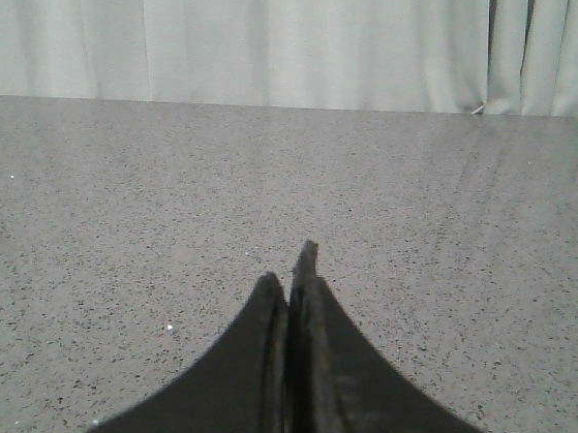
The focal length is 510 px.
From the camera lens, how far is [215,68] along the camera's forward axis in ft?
2.53

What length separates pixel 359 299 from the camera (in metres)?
0.39

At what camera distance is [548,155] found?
65.6cm

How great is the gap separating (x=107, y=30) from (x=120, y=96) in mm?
100

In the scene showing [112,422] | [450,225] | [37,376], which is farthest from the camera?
[450,225]

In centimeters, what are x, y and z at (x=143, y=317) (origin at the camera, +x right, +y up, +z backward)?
(-10.2, -7.1, -36.2)

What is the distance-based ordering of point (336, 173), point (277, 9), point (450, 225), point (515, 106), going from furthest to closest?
1. point (515, 106)
2. point (277, 9)
3. point (336, 173)
4. point (450, 225)

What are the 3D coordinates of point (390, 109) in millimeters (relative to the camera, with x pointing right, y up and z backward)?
(163, 173, -806)

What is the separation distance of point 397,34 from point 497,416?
0.59m

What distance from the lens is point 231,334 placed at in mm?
91

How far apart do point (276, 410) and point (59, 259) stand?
15.13 inches

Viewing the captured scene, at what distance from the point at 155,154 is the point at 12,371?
0.35 metres

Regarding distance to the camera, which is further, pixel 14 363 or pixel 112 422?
pixel 14 363

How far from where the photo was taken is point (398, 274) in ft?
1.36

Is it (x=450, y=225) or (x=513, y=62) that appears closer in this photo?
(x=450, y=225)

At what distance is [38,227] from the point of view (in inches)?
18.17

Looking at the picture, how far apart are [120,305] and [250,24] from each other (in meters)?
0.51

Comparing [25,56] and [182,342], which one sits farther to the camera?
[25,56]

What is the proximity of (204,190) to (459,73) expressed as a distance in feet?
1.54

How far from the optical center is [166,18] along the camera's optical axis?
0.73 meters

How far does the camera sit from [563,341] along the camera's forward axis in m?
0.35

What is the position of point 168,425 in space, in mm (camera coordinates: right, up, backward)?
(-14, -25, -62)

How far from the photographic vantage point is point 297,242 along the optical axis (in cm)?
45.4
